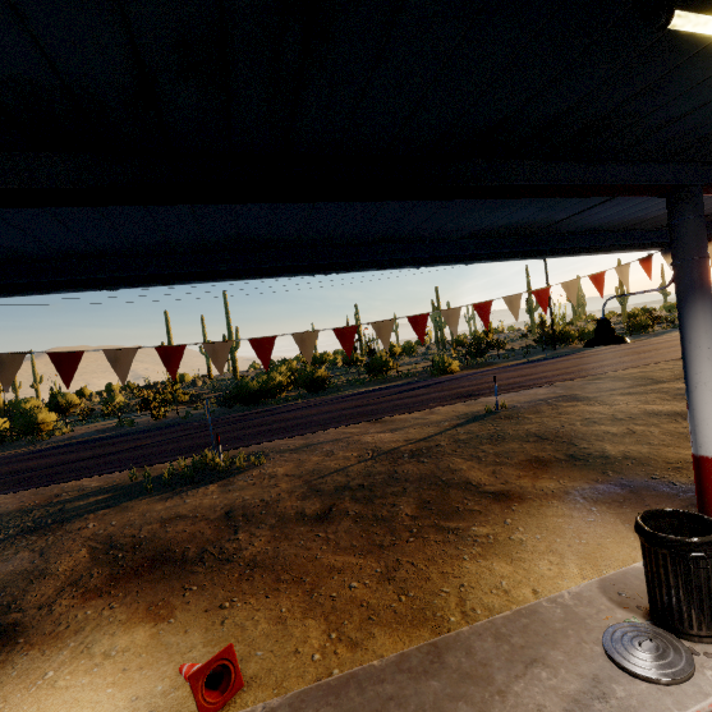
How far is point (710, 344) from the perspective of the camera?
11.9ft

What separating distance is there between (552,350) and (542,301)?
1060 inches

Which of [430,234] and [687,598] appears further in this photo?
[430,234]

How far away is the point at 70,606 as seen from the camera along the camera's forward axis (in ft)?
17.9

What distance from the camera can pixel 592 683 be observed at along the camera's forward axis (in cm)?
309

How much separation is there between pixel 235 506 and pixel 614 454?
24.9ft

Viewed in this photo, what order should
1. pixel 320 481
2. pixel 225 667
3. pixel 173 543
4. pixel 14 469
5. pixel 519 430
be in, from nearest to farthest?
pixel 225 667 → pixel 173 543 → pixel 320 481 → pixel 519 430 → pixel 14 469

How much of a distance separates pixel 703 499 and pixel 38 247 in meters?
6.69

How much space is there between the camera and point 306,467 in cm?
998

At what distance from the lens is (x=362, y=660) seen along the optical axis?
3.94m

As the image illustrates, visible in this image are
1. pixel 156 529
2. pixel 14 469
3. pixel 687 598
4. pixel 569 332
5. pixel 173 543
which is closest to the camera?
pixel 687 598

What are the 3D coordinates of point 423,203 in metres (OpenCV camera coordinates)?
(0.66, -1.46, 3.91)

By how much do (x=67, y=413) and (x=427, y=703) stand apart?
1568 inches

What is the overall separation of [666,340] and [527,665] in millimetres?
28973

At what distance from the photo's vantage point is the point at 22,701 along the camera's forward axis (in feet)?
13.4

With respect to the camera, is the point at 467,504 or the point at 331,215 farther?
the point at 467,504

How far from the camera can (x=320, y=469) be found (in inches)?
379

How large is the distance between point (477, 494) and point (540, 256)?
4.15 metres

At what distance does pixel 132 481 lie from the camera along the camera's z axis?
35.5 feet

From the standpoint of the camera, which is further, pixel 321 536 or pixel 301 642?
pixel 321 536

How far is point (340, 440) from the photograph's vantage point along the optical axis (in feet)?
38.9

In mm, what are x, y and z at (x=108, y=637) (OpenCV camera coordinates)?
(-2803, 3192, 4769)

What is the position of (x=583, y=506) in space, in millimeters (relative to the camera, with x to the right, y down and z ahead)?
(3607, 2383, 6295)
